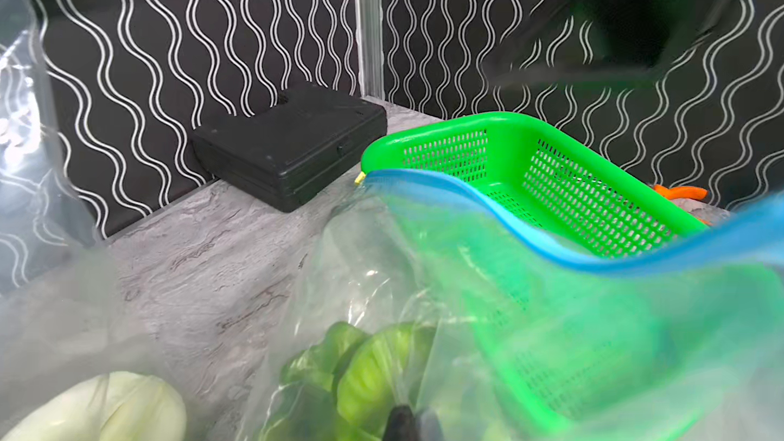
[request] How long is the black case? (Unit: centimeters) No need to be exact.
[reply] My estimate is 25 centimetres.
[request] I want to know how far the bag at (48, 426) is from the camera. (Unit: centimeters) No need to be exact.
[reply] It's 20 centimetres away.
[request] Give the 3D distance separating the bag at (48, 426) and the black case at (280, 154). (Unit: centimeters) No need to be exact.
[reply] Roughly 32 centimetres.
